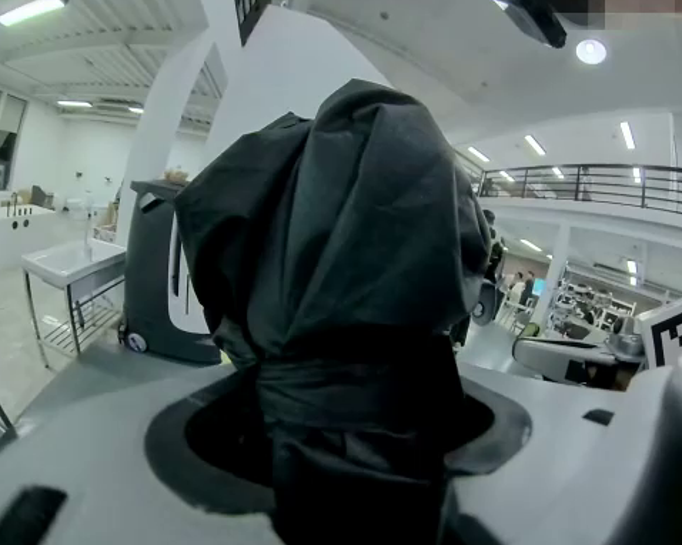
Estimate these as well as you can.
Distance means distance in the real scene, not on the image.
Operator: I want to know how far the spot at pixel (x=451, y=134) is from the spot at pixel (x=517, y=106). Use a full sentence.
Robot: The Euclidean distance from the spot at pixel (x=451, y=134) to the spot at pixel (x=517, y=106) measures 2.70 m.
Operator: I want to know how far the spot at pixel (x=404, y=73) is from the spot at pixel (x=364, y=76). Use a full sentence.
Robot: The Euclidean distance from the spot at pixel (x=404, y=73) to the spot at pixel (x=364, y=76) measures 4.48 m.
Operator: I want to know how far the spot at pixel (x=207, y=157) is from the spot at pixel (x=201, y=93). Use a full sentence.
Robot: The Euclidean distance from the spot at pixel (x=207, y=157) to the spot at pixel (x=201, y=93) measures 1.75 m.
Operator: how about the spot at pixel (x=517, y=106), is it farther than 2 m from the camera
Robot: yes
